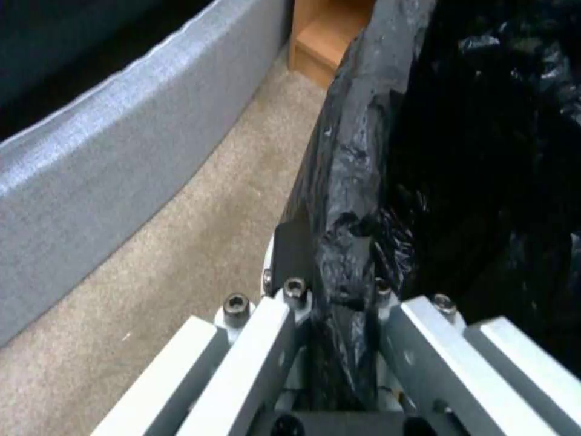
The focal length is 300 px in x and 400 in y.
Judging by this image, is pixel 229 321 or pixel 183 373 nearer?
pixel 183 373

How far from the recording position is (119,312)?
0.437 meters

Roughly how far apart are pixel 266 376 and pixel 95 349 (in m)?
0.443

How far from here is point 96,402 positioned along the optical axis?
15.18 inches

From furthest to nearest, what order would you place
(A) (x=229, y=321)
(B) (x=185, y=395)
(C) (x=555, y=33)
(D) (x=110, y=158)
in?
(D) (x=110, y=158) > (C) (x=555, y=33) > (A) (x=229, y=321) > (B) (x=185, y=395)

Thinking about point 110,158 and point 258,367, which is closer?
point 258,367

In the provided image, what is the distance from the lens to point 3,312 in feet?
1.226

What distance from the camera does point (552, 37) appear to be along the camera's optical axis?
0.181m

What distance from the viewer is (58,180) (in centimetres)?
34.6

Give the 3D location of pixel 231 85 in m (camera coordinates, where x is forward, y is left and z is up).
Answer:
(0.556, 0.112, 0.188)

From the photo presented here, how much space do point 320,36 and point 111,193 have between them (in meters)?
0.521

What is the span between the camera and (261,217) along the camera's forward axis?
53.9cm

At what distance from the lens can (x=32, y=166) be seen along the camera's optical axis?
32.2cm

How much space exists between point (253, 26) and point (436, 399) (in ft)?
1.898

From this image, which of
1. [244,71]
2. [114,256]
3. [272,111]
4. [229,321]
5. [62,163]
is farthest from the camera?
[272,111]

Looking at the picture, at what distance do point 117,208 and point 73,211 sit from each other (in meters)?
0.061

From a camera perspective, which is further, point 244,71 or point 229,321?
point 244,71

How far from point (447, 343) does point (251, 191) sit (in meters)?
0.503

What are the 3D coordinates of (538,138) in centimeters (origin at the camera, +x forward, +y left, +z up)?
(20.3, -17.2, 4.2)

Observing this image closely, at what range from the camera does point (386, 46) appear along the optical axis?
0.119 m

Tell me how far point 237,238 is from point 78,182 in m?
0.236

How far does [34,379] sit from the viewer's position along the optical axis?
1.272 ft

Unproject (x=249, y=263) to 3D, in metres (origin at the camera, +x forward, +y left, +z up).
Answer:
(0.498, 0.070, -0.056)
